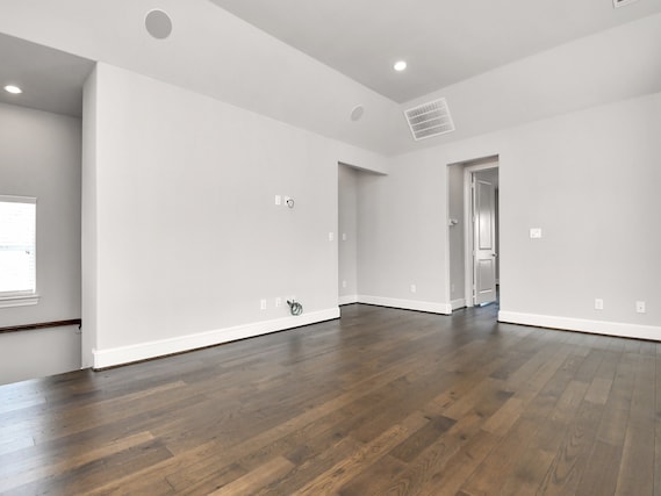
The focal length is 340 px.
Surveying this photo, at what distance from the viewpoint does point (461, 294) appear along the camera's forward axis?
6.13 metres

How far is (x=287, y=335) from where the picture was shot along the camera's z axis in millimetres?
4213

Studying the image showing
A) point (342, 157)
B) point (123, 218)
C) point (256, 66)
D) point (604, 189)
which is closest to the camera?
point (123, 218)

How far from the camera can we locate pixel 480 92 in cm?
459

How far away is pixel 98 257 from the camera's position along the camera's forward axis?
2.93m

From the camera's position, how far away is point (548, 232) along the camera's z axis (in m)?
4.67

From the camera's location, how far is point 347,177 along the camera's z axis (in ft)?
21.6

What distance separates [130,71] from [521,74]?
14.3ft

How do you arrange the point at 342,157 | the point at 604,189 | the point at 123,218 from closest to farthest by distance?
the point at 123,218
the point at 604,189
the point at 342,157

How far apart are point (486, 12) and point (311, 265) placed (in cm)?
342

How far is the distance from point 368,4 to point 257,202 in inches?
91.7

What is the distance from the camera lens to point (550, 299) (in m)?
4.67

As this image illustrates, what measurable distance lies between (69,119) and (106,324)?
286 cm

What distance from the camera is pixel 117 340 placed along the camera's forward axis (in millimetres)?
3022

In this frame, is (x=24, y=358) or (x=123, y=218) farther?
(x=24, y=358)

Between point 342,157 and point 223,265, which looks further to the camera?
point 342,157

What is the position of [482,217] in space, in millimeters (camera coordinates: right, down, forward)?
(2845, -567, 6525)

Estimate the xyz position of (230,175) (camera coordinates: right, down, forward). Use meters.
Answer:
(-1.17, -0.84, 3.89)

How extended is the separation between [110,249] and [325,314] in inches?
117

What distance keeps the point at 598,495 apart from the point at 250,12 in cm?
405

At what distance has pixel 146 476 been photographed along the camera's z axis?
1.54 meters

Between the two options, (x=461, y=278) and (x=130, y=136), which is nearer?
(x=130, y=136)

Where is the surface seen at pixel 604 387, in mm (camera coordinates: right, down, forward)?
(2093, 1069, 2704)
